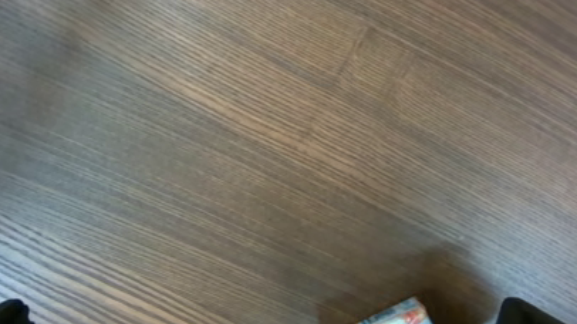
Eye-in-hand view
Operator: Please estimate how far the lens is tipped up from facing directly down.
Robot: 11°.
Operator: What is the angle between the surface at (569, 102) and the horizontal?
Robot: 0°.
